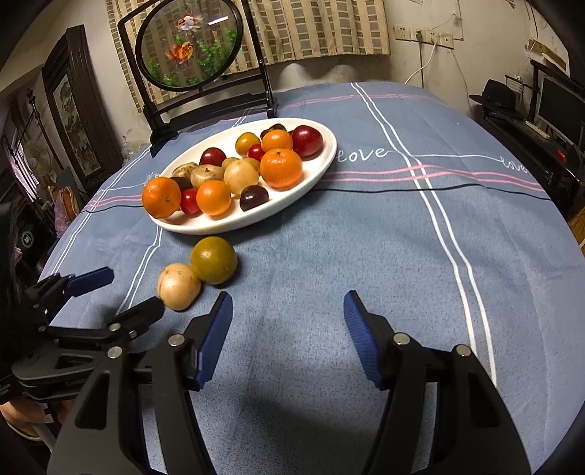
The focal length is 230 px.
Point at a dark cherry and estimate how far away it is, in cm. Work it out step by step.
Position in the image: (255, 195)
Edges: (239, 202), (267, 190)
Size in pixels = √((267 − 239)² + (202 − 190)²) = 30 px
Physical size ≈ 2.8 cm
Distance = focal length × physical size ÷ size in pixels = 230 × 2.8 ÷ 30 = 21.5 cm
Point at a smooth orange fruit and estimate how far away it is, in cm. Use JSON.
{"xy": [161, 193], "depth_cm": 19.8}
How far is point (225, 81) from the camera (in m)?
0.865
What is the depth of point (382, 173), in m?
0.230
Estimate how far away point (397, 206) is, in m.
0.195
